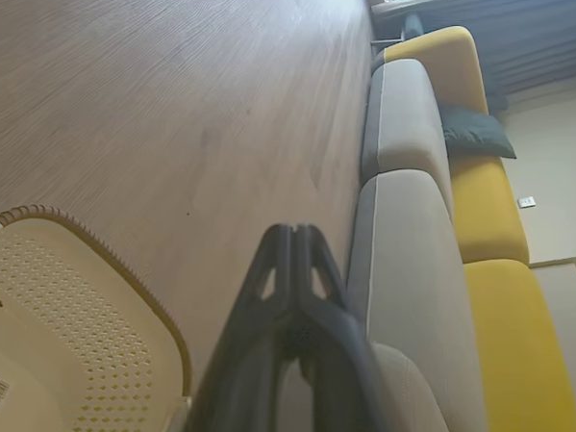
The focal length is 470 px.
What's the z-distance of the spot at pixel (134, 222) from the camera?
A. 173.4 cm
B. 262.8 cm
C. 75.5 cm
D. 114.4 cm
C
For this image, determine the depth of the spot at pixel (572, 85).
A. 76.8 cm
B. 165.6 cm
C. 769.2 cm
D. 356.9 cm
D
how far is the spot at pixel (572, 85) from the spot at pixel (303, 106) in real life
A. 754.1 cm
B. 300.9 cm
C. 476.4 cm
B
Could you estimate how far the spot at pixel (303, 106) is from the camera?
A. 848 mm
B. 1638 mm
B
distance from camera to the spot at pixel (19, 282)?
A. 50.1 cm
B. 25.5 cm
A
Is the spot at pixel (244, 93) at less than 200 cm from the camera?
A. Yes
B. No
A
